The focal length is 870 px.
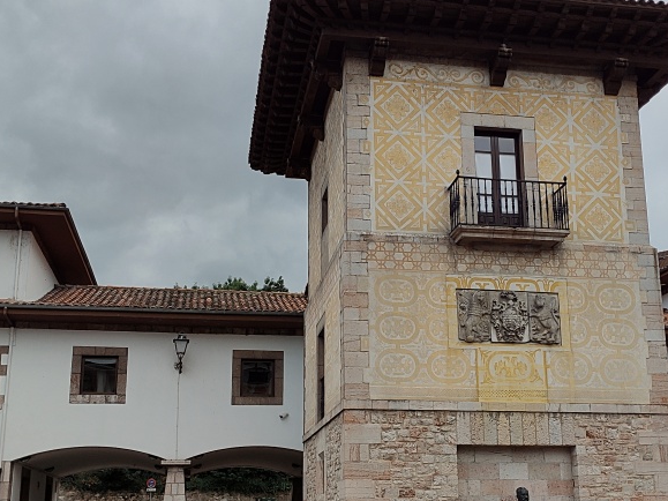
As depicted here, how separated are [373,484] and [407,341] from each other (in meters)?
2.26

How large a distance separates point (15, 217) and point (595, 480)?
47.6 feet

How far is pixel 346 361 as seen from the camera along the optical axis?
13007 millimetres

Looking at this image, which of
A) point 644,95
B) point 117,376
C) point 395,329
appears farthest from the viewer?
point 117,376

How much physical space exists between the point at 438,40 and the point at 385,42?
1021 millimetres

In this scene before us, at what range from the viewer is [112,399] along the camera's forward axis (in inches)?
779

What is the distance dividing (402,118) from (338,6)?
202 centimetres

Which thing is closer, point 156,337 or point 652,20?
point 652,20

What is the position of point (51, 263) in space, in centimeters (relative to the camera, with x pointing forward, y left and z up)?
(2380, 762, -38)

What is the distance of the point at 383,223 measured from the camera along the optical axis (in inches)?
546

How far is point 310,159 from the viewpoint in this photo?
18.5 metres

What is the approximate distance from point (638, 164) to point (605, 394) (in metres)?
4.15

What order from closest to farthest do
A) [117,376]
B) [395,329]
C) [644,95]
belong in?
[395,329]
[644,95]
[117,376]

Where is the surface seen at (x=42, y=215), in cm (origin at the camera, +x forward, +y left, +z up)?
(2080, 684, 81)

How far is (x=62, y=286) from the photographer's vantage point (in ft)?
76.2

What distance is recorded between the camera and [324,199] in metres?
16.7

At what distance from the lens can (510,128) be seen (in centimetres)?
1476

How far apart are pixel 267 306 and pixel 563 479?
9.85 metres

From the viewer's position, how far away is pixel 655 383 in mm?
13798

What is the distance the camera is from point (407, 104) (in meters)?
14.5

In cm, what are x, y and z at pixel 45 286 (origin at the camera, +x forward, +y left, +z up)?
(2237, 732, -94)

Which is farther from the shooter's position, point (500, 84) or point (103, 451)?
point (103, 451)

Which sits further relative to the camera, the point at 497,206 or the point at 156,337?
the point at 156,337
